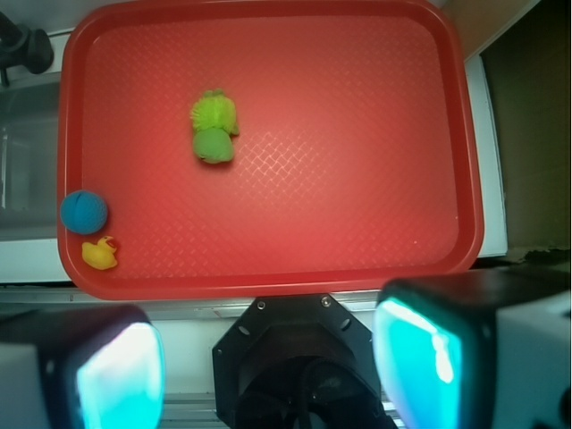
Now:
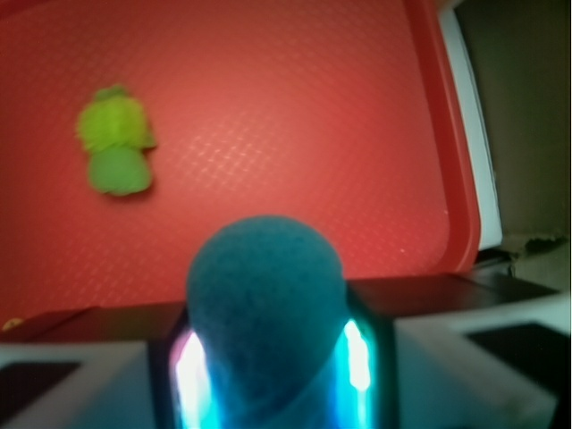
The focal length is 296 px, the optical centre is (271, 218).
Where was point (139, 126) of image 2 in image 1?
[232, 117]
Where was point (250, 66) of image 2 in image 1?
[313, 87]
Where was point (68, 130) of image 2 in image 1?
[179, 115]
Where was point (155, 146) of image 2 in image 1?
[238, 134]
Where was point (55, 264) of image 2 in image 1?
[153, 206]
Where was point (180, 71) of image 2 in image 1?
[263, 85]
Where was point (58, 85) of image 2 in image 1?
[177, 83]
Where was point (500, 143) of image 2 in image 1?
[510, 168]
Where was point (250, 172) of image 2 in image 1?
[303, 162]
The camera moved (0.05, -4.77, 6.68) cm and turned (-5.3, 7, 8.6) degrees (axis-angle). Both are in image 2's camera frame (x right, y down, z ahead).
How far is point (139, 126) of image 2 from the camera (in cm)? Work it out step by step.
Match in image 1: (232, 117)
Lens distortion: small
With the camera's turn undone = (232, 117) rotated by (5.3, -7, -8.6) degrees = (174, 92)
Parallax in x = 174 - 139 = 35 px
Pixels from centre = 174 - 271 = -97 px
Depth = (focal length × move right - pixels from centre × move ahead) / parallax = (296 × 0.05 - (-97) × 6.68) / 35 = (14.8 - (-647.96)) / 35 = 662.76 / 35 = 18.9 cm
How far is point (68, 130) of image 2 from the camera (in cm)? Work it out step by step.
Match in image 1: (179, 115)
Lens distortion: too large to triangulate
Depth ≈ 19.4 cm
